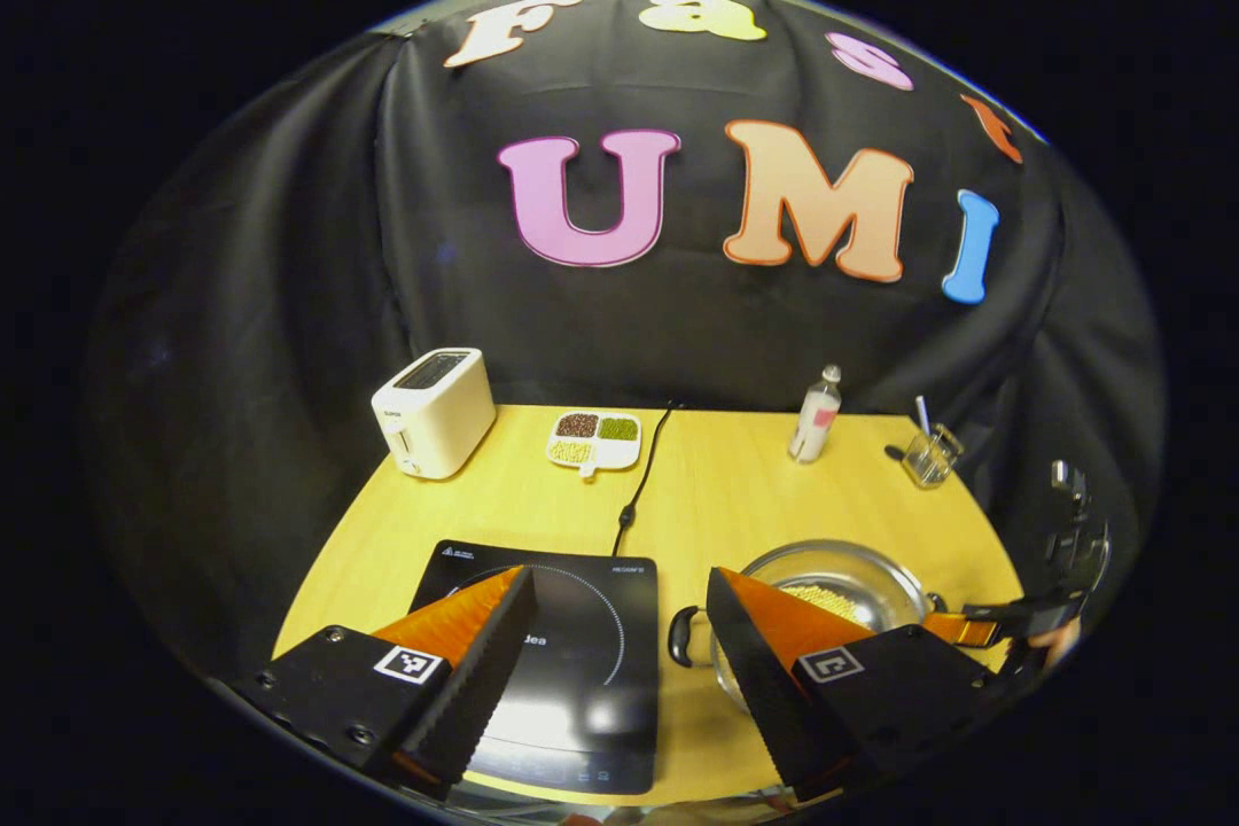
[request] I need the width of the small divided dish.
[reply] 16.0 centimetres
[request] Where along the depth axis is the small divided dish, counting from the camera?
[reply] 63.9 centimetres
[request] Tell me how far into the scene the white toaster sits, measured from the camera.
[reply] 49.0 centimetres
